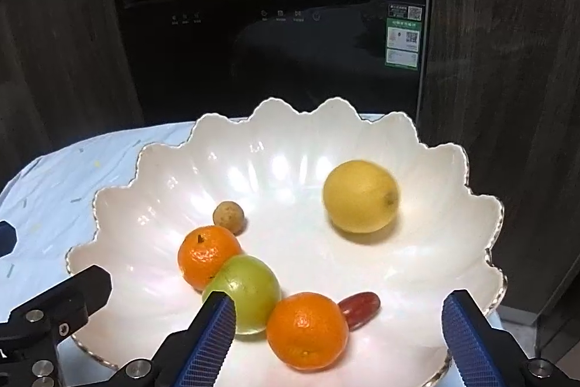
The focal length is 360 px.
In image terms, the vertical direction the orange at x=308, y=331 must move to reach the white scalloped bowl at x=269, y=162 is up.
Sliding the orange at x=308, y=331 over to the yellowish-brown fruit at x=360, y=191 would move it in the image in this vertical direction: up.
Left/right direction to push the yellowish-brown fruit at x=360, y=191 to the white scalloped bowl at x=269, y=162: left.
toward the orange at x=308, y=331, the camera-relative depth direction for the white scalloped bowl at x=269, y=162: closer
